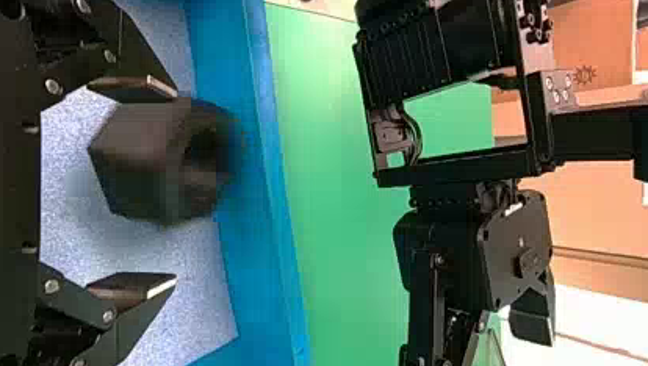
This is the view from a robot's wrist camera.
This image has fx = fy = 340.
i need the depth for the spot at pixel column 550, row 91
Use millimetres. A rough figure will do. Format: JSON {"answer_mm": 140}
How much distance separates the camera from the spot at pixel column 387, row 254 in millimetres? A rough figure will do. Format: JSON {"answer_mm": 550}
For this image, determine the depth of the spot at pixel column 586, row 44. Use millimetres. A rough figure will do. Format: JSON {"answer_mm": 1699}
Which of the spot at pixel column 85, row 143 or the spot at pixel column 542, row 243 is the shorter distance from the camera? Format: JSON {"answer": "spot at pixel column 542, row 243"}
Between the spot at pixel column 357, row 319 and the spot at pixel column 238, row 71, which is nearer the lens? Format: JSON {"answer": "spot at pixel column 238, row 71"}
Distance, the spot at pixel column 387, row 254 to the spot at pixel column 357, row 319 in millimetres? A rough figure will do. Format: JSON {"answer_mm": 115}
how far is the spot at pixel column 238, row 71 from the spot at pixel column 586, row 44 in real life
Use millimetres. A rough figure will do. Format: JSON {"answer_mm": 2084}
